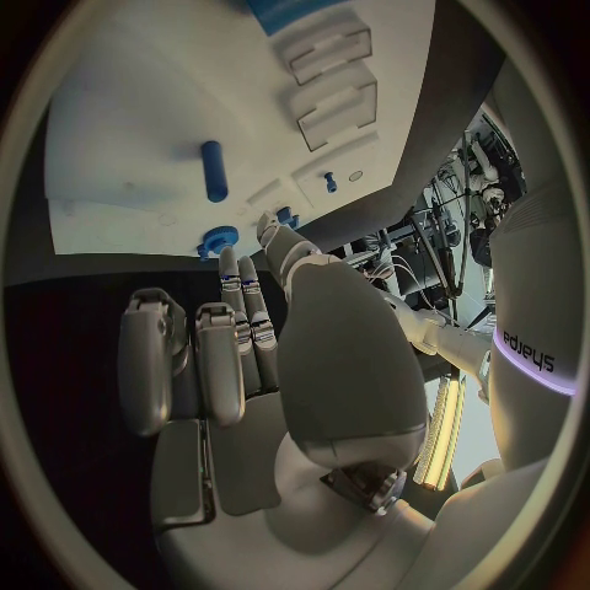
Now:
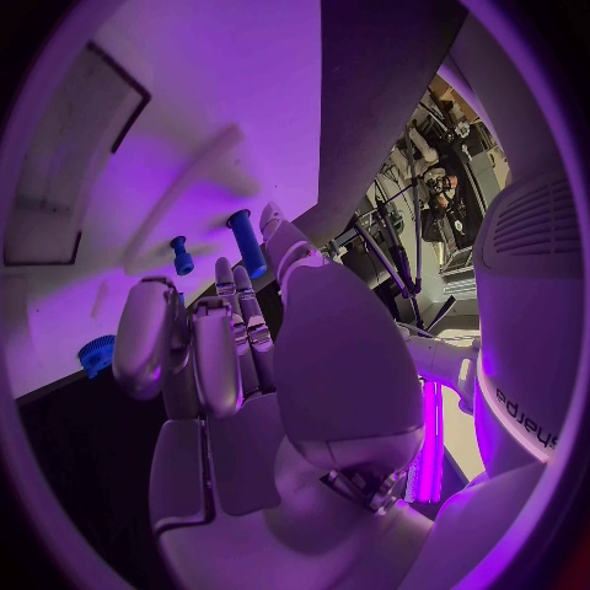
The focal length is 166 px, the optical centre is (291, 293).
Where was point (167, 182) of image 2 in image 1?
[343, 143]
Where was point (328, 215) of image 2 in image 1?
[394, 199]
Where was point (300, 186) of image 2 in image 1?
[386, 169]
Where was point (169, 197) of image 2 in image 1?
[339, 150]
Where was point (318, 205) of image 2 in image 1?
[390, 187]
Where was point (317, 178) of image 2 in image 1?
[395, 168]
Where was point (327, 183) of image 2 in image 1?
[399, 173]
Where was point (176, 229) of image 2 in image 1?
[330, 167]
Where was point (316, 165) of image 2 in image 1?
[397, 159]
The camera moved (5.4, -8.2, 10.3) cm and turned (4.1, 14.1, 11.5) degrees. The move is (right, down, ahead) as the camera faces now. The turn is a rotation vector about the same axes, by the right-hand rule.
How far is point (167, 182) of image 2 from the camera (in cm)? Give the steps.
Same point in image 1: (343, 143)
Lens distortion: too large to triangulate
Depth by eye: about 6.3 cm
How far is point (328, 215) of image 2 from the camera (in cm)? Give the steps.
Same point in image 1: (394, 199)
Lens distortion: too large to triangulate
Depth by eye: about 31.2 cm
